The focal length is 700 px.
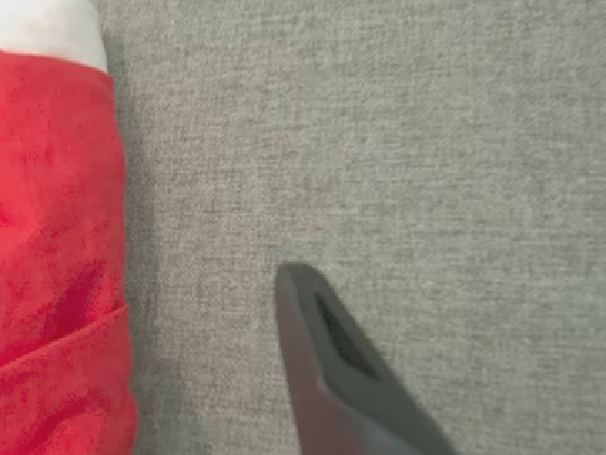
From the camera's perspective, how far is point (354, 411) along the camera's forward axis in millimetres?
83

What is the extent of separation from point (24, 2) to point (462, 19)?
9.4 cm

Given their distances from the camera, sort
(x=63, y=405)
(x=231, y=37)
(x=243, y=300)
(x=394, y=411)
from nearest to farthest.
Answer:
(x=394, y=411)
(x=63, y=405)
(x=243, y=300)
(x=231, y=37)

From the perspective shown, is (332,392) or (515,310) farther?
(515,310)

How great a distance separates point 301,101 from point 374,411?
9.2cm

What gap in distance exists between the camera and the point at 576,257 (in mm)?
142

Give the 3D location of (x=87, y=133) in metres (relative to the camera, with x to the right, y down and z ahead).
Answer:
(-0.044, -0.020, 0.140)

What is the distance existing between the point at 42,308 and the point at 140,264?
35 mm

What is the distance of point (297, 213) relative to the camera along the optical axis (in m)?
0.153

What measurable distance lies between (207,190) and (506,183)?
59 mm

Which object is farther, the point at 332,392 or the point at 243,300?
the point at 243,300

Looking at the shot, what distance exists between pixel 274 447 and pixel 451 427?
32mm

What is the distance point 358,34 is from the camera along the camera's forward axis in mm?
164

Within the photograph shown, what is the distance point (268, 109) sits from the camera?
162mm

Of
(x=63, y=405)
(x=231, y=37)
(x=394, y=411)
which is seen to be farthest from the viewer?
(x=231, y=37)

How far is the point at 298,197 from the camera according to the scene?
6.05 inches

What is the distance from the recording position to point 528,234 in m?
0.144

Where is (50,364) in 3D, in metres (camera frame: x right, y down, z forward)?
(-0.044, 0.025, 0.120)

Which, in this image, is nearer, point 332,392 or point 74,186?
point 332,392

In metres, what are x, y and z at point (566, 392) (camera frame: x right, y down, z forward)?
(0.043, 0.028, 0.135)

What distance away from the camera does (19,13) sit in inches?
5.70

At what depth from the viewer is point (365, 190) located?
15.2cm

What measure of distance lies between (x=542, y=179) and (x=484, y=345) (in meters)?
0.033
